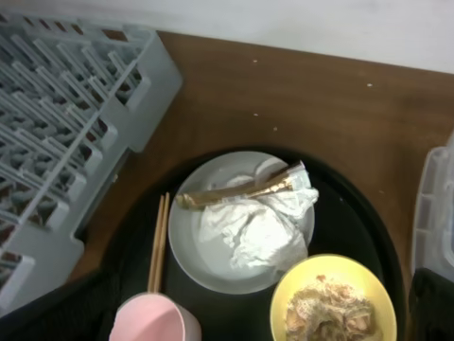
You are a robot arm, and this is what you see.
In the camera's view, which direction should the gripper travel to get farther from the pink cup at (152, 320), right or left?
right

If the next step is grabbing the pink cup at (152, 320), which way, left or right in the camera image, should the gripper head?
left

